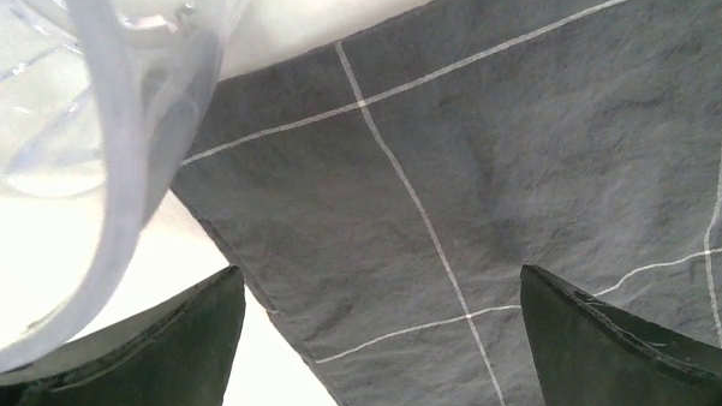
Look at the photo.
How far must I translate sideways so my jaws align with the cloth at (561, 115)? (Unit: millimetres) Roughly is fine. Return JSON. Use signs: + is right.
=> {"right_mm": 49}
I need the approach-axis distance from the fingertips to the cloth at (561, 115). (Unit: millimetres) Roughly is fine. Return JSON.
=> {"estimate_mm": 20}
